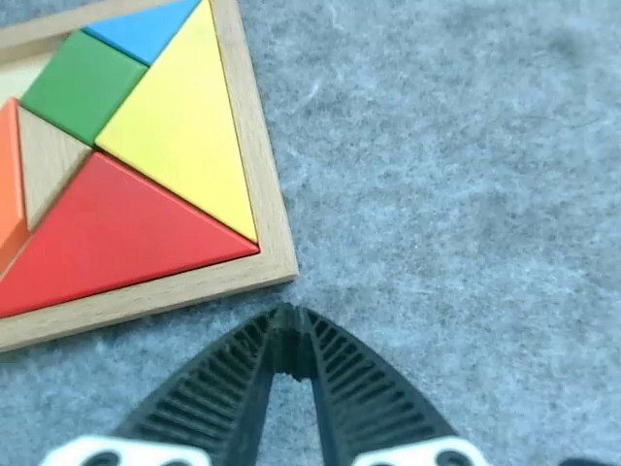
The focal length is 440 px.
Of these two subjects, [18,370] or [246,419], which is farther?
[18,370]

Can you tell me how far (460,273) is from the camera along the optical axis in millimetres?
140

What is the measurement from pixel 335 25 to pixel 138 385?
142mm

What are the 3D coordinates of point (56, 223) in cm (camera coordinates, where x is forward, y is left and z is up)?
(14.2, 8.6, 0.3)

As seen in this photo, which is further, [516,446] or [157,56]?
[157,56]

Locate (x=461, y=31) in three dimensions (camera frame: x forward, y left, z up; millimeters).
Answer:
(160, -51, 73)

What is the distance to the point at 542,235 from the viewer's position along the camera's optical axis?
5.54 inches

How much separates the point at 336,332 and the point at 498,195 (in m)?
0.073

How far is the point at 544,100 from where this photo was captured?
0.151 meters

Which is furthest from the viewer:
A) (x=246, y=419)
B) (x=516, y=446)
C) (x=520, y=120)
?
(x=520, y=120)

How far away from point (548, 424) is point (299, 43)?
0.496ft

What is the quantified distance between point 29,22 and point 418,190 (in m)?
0.157

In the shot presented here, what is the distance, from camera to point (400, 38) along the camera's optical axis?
0.528 ft

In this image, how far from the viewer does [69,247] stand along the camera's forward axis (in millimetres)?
140

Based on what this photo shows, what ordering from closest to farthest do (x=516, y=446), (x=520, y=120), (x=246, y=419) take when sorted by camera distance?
(x=246, y=419), (x=516, y=446), (x=520, y=120)

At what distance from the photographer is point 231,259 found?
5.46 inches

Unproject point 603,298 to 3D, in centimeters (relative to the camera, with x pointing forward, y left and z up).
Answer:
(13.5, -8.7, -2.0)

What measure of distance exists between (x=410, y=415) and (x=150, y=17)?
0.514 ft

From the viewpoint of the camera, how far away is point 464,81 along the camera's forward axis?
0.155 meters

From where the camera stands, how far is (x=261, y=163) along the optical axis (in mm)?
145

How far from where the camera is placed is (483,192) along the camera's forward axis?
0.145 m

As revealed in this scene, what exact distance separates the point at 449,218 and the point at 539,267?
0.031m
